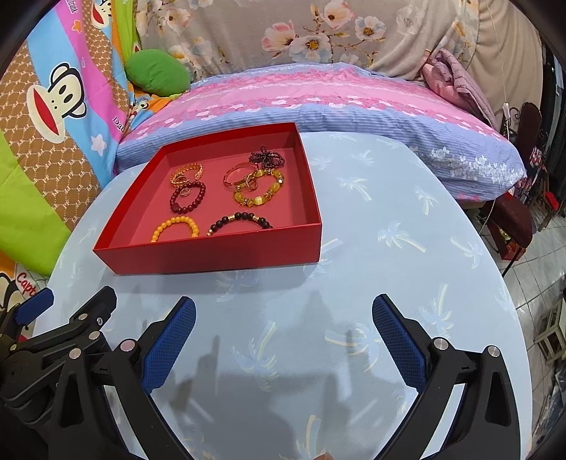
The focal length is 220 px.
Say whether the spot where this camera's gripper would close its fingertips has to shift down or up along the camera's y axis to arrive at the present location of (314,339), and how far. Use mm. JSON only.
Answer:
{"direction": "down", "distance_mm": 42}

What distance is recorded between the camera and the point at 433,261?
18.6 cm

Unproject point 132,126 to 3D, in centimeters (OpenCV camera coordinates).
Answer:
(-47.9, -35.4, 50.4)

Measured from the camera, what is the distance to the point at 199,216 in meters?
0.26

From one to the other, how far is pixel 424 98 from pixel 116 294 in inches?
40.90

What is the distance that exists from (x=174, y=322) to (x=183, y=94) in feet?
3.38

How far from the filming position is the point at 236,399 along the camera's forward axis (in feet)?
0.42

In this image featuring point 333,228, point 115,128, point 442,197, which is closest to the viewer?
point 333,228

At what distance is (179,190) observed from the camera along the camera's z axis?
0.30 meters

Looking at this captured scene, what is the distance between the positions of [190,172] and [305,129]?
25.1cm

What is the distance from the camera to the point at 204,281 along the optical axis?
0.20m

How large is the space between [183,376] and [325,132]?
44.3 cm

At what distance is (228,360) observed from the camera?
0.15 m

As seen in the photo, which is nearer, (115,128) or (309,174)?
(309,174)

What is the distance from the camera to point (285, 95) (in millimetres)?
515

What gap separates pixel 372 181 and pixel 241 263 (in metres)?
0.20

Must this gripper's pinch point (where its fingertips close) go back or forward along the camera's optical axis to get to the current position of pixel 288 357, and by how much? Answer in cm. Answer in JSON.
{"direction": "forward", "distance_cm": 2.0}

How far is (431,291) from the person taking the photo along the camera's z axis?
16.7 centimetres

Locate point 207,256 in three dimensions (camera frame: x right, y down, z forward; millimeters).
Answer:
(-68, 16, 184)

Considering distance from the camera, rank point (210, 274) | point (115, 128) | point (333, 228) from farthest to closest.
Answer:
point (115, 128) → point (333, 228) → point (210, 274)

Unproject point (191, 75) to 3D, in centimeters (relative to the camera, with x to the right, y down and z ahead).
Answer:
(-48.8, -85.9, 84.8)

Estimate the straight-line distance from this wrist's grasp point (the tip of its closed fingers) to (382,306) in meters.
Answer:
0.06

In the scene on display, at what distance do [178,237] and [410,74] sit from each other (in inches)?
51.12

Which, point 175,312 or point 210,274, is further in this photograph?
point 210,274

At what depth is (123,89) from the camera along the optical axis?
466 millimetres

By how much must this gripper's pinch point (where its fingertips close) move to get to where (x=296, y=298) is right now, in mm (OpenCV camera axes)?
(10, 14, 52)

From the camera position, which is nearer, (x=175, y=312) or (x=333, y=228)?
(x=175, y=312)
